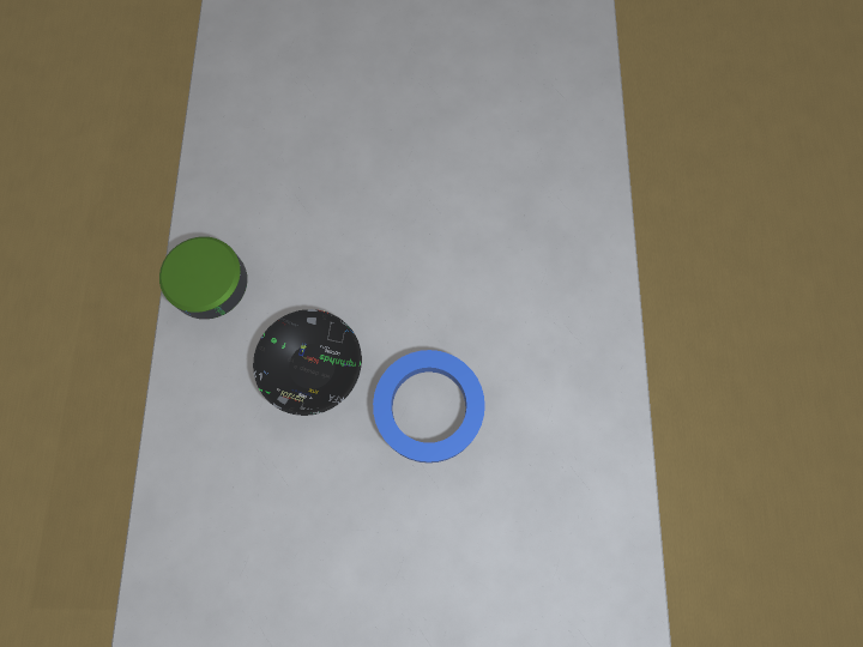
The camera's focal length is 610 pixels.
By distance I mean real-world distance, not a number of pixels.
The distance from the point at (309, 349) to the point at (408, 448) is 151 mm.
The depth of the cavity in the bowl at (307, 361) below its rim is 25 mm.
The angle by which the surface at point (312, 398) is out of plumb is 55°.
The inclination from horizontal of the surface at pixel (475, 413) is 0°.
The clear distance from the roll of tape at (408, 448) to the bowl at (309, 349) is 20 mm.
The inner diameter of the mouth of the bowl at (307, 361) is 106 mm.
